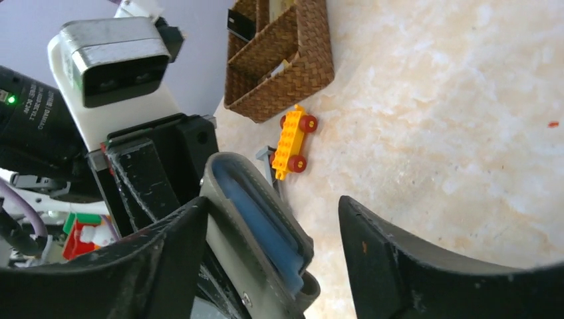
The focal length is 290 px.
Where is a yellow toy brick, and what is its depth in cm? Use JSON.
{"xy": [298, 123], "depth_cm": 44.1}
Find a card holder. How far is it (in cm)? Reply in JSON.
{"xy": [261, 245], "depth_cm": 12.1}
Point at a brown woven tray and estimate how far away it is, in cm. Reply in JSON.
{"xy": [290, 39], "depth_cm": 49.7}
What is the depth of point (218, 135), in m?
0.681
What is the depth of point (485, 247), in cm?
25.7
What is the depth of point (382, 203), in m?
0.340
